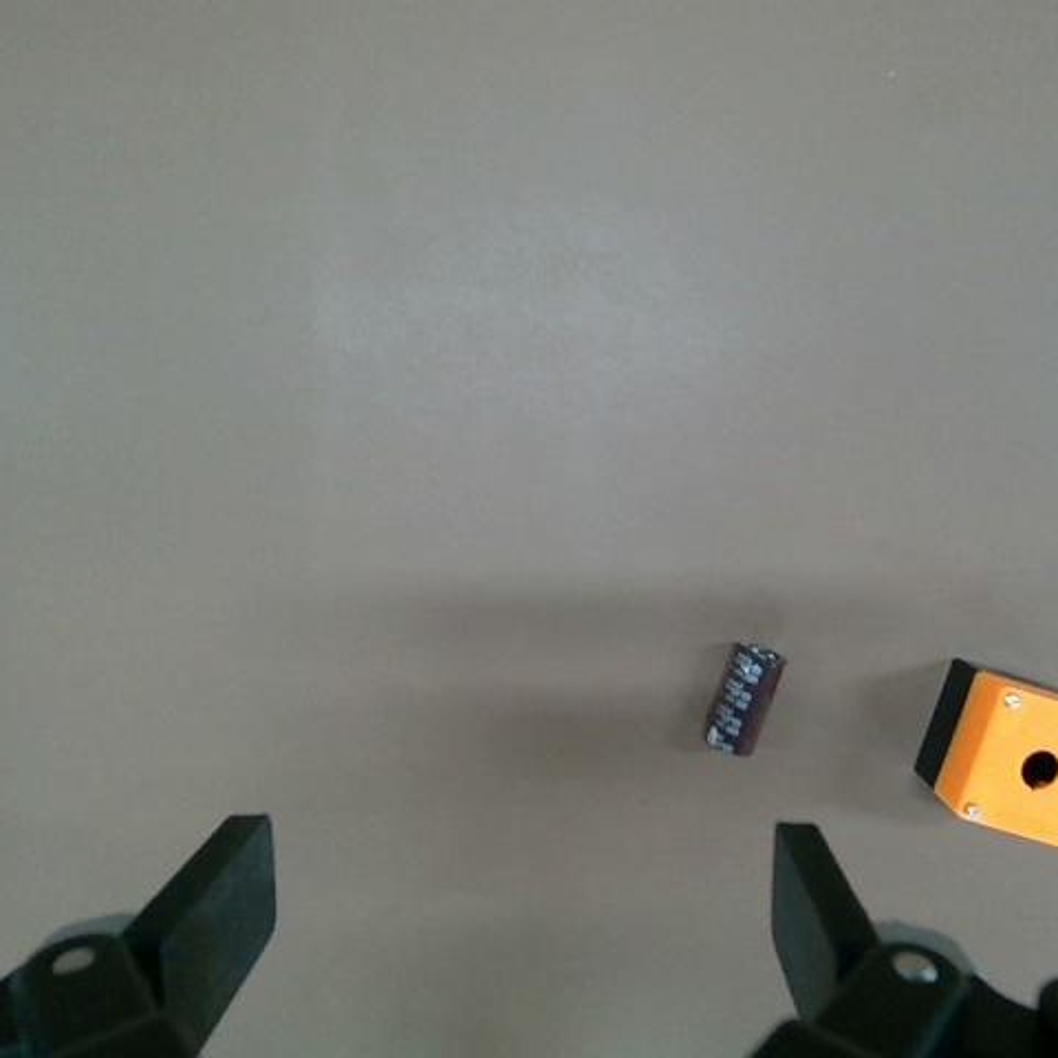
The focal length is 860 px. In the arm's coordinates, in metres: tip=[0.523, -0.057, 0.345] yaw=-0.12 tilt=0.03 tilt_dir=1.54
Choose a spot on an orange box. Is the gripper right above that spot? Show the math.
Orange box: at (1015, 754)
Going straight down, the gripper lands at: (565, 584)
Gap right in the picture ≈ 0.242 m
Gap up in the picture ≈ -0.089 m
Picture right, in the arm's axes = (cos(yaw), sin(yaw)) = (cos(-0.12), sin(-0.12)) = (0.993, -0.120)
Picture up, in the arm's axes = (-sin(yaw), cos(yaw)) = (0.120, 0.993)
Move = gap right * picture right + gap up * picture up = 0.242 * (0.993, -0.120) + (-0.089) * (0.120, 0.993) = (0.230, -0.117) m
Target = tip + move = (0.523, -0.057) + (0.230, -0.117) = (0.753, -0.174) m
Length of the move = sqrt(0.230^2 + (-0.117)^2) = 0.258 m
Lined up (within 0.02 m)? 0.258 >= 0.02, so no
